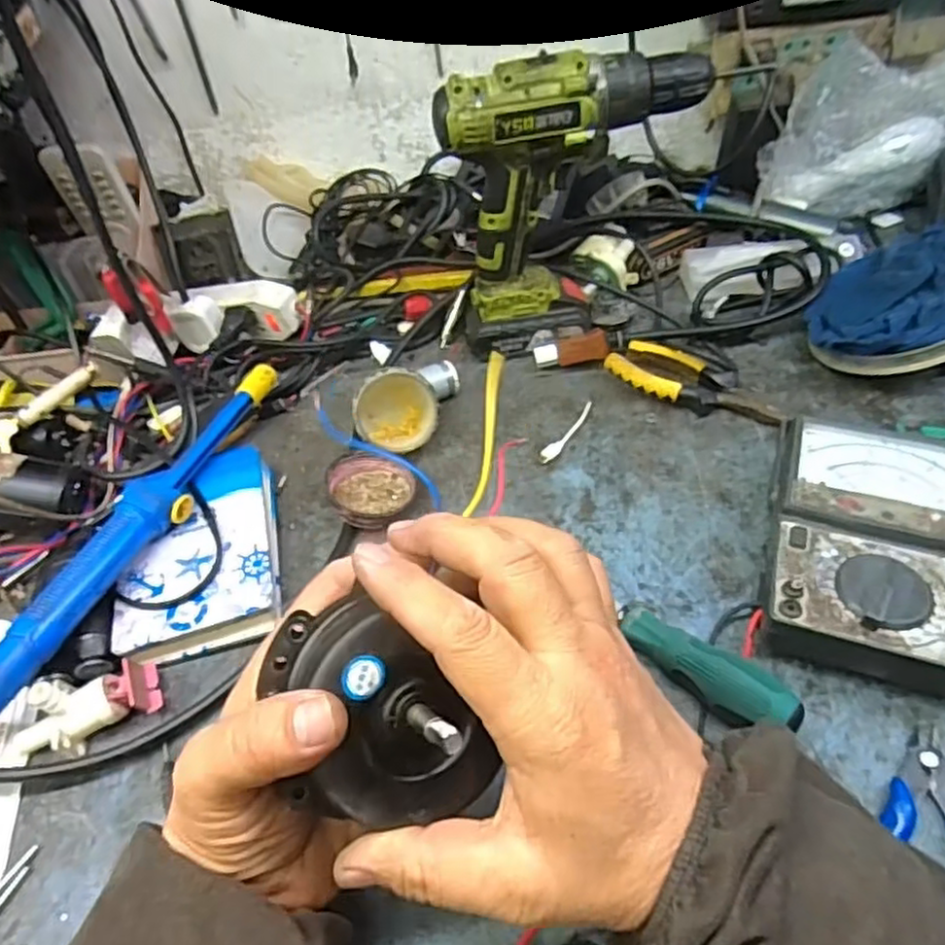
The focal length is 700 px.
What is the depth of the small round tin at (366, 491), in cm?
49.9
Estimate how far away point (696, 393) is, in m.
0.537
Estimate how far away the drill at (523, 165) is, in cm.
55.0
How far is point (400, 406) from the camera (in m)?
0.512
